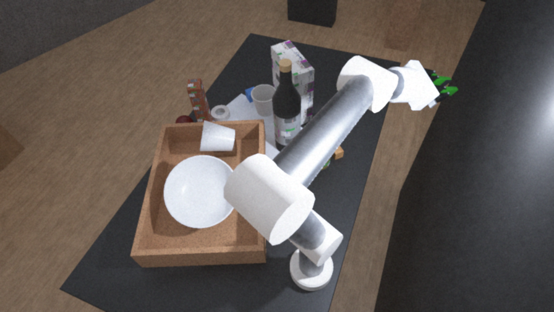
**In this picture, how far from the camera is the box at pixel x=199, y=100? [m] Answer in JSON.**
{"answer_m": 0.982}

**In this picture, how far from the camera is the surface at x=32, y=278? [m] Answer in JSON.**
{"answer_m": 1.661}

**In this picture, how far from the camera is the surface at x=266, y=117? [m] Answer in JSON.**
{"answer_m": 1.114}

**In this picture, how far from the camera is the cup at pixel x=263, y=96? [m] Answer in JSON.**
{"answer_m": 1.124}

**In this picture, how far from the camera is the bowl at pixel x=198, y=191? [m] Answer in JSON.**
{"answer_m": 0.883}

